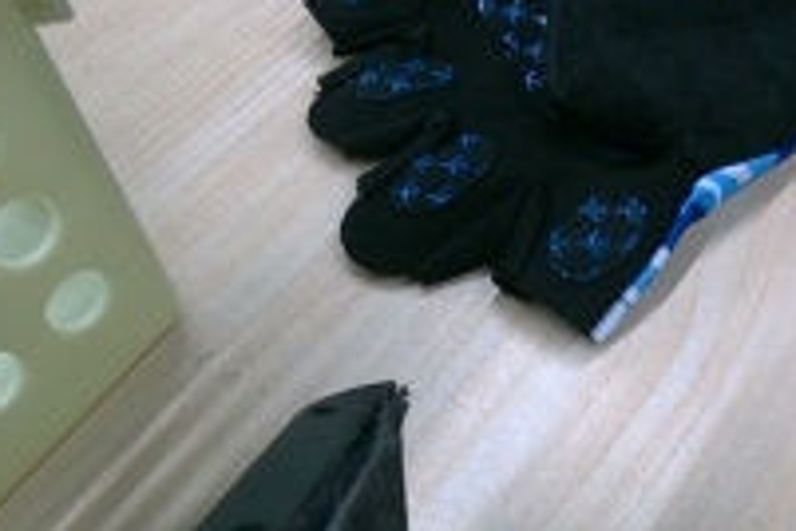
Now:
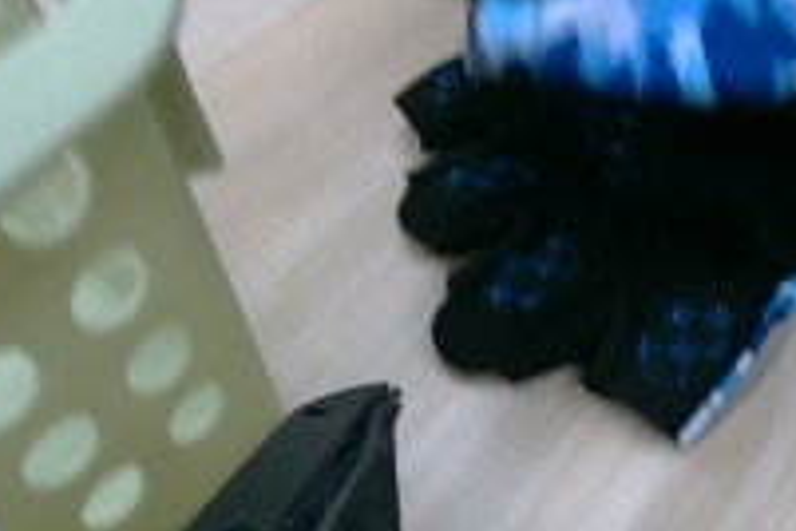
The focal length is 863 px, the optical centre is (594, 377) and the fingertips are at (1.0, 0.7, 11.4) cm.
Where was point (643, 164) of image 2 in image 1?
[560, 61]
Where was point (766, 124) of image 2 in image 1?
[687, 23]
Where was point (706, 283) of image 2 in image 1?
[621, 178]
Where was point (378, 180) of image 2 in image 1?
[289, 84]
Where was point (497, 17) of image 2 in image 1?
out of view
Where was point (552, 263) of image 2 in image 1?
[464, 160]
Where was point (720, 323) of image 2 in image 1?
[634, 217]
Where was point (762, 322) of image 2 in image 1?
[678, 218]
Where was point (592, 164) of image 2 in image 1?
[508, 62]
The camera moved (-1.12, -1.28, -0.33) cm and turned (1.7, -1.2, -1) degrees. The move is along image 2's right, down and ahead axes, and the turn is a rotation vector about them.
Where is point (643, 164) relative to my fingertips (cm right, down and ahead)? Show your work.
Same point in image 1: (560, 61)
Lens distortion: small
Corrected for the turn = (560, 61) rotated by (-1.7, 1.2, 1) degrees = (584, 90)
Shift in y = 90 - 164 = -74 px
Pixels from centre = 90 - 377 = -287 px
Depth = (focal length * move down - pixels from centre * move ahead) / shift = (863 * (-1.28) - (-287) * (-0.33)) / (-74) = (-1104.64 - 94.71) / (-74) = -1199.35 / (-74) = 16.2 cm
Right of the camera = (x - centre x) * depth / focal length = (643 - 594) * 16.2 / 863 = 0.9 cm
Down from the camera = (y - centre y) * depth / focal length = (164 - 377) * 16.2 / 863 = -4.0 cm
Offset = (right, down, depth) - fingertips = (0.9, -4.0, 16.2) - (1.0, 0.7, 11.4) = (-0.1, -4.7, 4.8) cm
Between the fingers? no
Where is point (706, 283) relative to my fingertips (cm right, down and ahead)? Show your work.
Same point in image 1: (621, 178)
Lens distortion: small
Corrected for the turn = (621, 178) rotated by (-1.7, 1.2, 1) degrees = (642, 205)
Shift in y = 205 - 283 = -78 px
Pixels from centre = 205 - 377 = -172 px
Depth = (focal length * move down - pixels from centre * move ahead) / shift = (863 * (-1.28) - (-172) * (-0.33)) / (-78) = (-1104.64 - 56.76) / (-78) = -1161.4 / (-78) = 14.9 cm
Right of the camera = (x - centre x) * depth / focal length = (706 - 594) * 14.9 / 863 = 1.9 cm
Down from the camera = (y - centre y) * depth / focal length = (283 - 377) * 14.9 / 863 = -1.6 cm
Offset = (right, down, depth) - fingertips = (1.9, -1.6, 14.9) - (1.0, 0.7, 11.4) = (0.9, -2.3, 3.5) cm
Between the fingers? no
